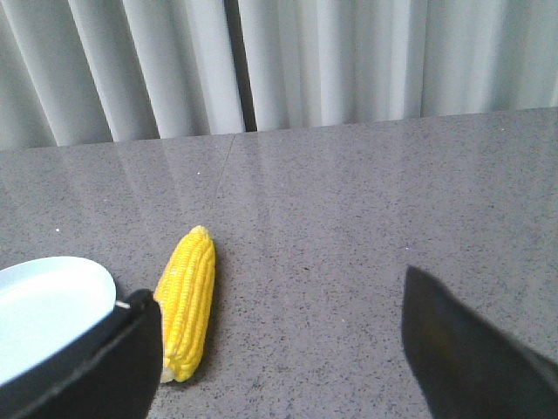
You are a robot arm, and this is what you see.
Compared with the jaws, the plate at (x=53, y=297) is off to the left.
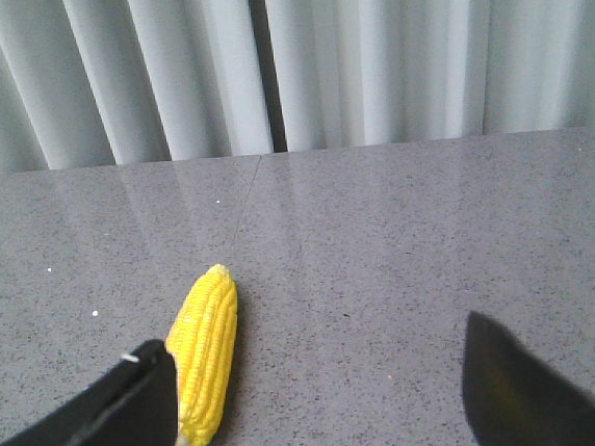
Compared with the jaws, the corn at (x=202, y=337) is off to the left.
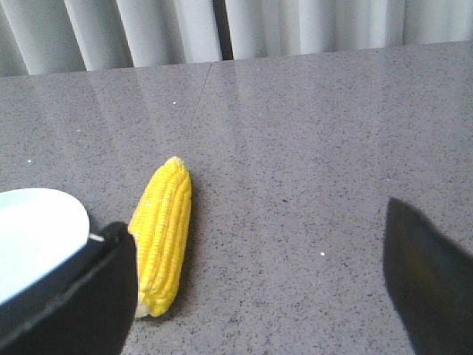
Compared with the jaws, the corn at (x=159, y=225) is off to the left.
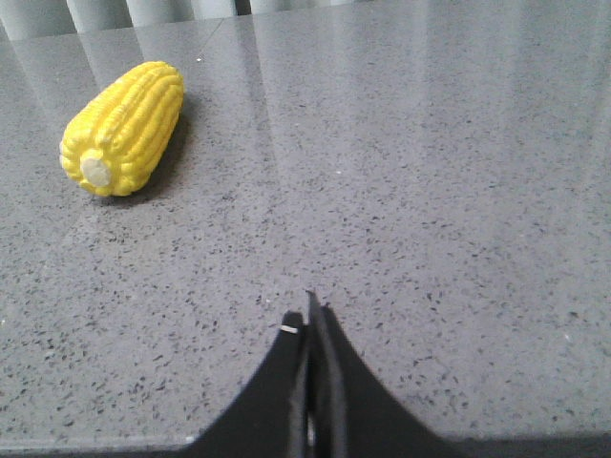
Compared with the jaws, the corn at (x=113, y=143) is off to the left.
